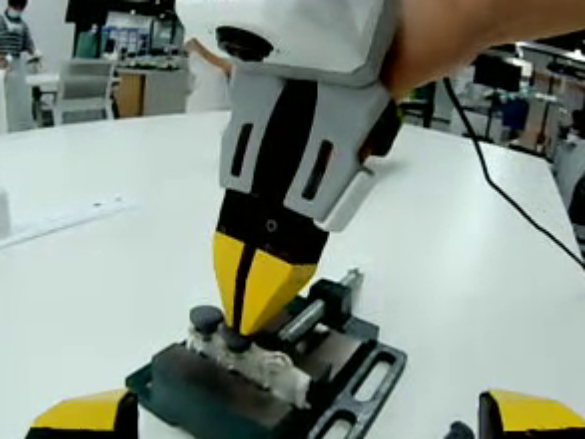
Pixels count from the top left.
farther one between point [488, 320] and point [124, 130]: point [124, 130]
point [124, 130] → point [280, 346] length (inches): 39.2
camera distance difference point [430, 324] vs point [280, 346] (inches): 4.8
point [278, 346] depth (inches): 9.6
